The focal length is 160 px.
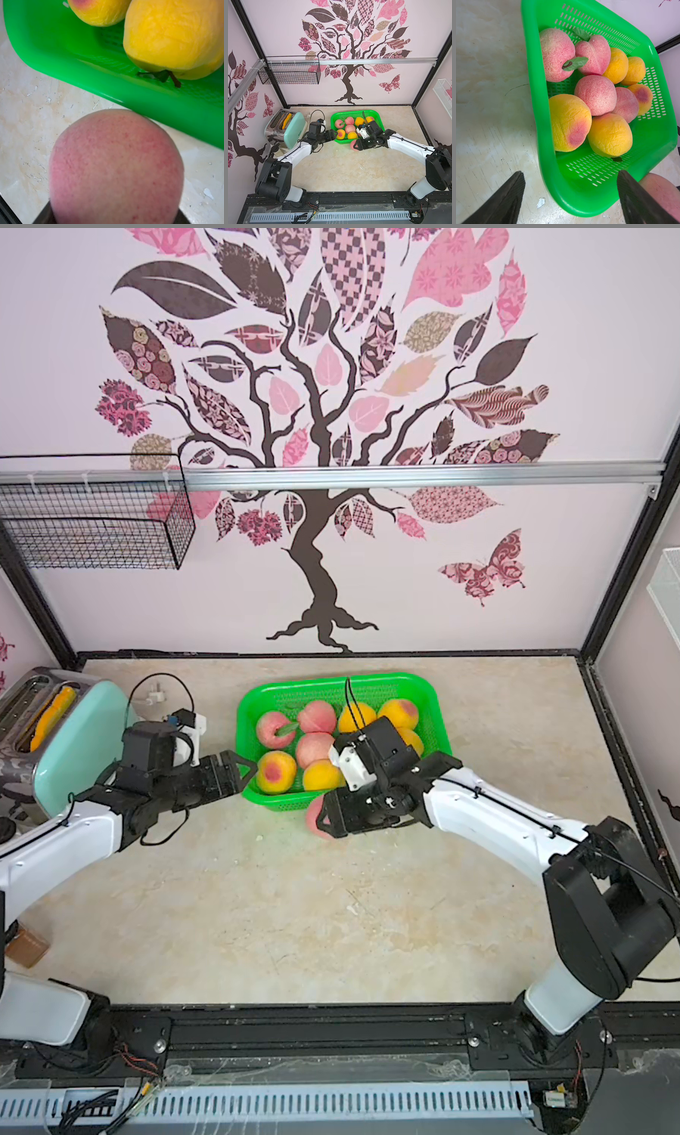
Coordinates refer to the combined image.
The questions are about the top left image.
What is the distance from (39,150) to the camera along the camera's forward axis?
0.882 ft

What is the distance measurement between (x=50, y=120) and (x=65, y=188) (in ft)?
0.66

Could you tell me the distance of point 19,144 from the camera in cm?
29.0

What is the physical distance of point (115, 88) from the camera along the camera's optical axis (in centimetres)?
10.4

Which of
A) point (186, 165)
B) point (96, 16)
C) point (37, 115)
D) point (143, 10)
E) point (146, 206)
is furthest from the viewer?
point (37, 115)

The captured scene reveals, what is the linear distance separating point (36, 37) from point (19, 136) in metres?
0.20

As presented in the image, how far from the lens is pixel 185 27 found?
0.09m

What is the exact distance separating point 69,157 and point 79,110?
16.2 centimetres

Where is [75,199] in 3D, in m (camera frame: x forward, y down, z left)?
(0.069, 0.034, 0.015)

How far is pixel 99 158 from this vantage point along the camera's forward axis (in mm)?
70

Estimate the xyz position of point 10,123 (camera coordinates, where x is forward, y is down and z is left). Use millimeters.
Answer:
(302, 20, 190)

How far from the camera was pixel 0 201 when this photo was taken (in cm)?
32.0

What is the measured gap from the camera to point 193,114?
8.8 centimetres

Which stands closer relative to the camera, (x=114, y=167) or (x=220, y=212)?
(x=114, y=167)

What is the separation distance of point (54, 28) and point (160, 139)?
0.15m

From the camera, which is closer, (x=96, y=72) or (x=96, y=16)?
(x=96, y=72)

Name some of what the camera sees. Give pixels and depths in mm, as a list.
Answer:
- round fuzzy pink peach [115,171]: 68 mm
- bright green perforated plastic basket [209,111]: 86 mm

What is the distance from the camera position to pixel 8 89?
300 mm
